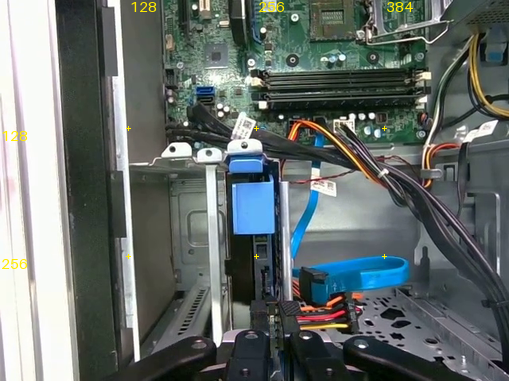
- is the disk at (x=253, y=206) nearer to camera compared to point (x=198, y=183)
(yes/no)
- yes
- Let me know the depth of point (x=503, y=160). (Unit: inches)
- 8.1 inches
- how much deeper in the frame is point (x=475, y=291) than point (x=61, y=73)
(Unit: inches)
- 4.0 inches
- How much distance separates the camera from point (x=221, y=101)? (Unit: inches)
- 11.6 inches
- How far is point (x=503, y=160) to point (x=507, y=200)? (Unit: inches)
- 1.1 inches
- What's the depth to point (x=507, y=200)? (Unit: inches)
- 8.1 inches
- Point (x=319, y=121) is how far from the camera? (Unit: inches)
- 10.7 inches
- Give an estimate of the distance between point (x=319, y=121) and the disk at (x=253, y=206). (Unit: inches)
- 5.6 inches
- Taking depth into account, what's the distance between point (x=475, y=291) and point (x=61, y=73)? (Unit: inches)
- 12.1 inches
